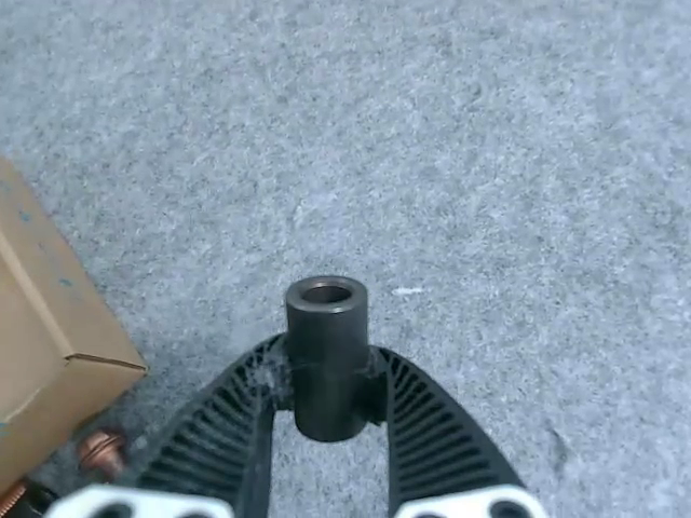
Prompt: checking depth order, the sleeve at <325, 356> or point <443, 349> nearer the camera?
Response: the sleeve at <325, 356>

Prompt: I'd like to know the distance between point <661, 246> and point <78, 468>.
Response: about 10.7 inches

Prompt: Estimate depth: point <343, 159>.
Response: about 9.7 inches

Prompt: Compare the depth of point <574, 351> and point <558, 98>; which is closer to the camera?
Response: point <574, 351>

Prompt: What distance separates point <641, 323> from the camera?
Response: about 7.9 inches

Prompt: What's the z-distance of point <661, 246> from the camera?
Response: about 8.3 inches

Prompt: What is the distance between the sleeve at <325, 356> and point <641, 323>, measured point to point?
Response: about 6.1 inches

